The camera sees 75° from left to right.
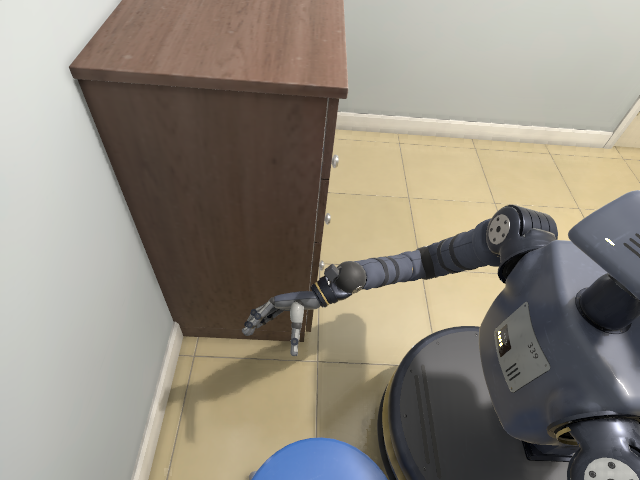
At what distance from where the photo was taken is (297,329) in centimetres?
89.4

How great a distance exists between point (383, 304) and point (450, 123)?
3.753 ft

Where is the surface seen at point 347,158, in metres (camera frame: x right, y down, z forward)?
(0.136, -0.402, 2.064)

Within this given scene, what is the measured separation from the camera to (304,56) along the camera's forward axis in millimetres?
743

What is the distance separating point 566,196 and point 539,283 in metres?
1.55

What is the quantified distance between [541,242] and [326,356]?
83.1cm

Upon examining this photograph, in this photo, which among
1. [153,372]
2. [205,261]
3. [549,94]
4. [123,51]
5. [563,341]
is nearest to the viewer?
[563,341]

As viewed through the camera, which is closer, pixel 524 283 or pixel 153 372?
pixel 524 283

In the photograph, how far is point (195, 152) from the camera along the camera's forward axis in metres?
0.81

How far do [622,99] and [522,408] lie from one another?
2029 millimetres

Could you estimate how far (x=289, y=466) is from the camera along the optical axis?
30.46 inches

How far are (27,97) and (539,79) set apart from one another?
2107 millimetres

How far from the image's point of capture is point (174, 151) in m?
0.81

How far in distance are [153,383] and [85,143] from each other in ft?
2.36

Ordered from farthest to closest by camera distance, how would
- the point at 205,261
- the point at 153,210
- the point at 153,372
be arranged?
the point at 153,372, the point at 205,261, the point at 153,210

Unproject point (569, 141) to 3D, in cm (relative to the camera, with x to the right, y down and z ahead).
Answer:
(134.0, -52.9, 224.8)

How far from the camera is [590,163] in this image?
85.98 inches

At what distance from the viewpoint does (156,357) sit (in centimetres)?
118.1

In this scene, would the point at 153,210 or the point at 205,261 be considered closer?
the point at 153,210

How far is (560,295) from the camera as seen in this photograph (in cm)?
65.1

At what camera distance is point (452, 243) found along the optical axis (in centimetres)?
99.0

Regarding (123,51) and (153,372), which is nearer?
(123,51)

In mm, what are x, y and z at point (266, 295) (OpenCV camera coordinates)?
(-153, 159, 1198)
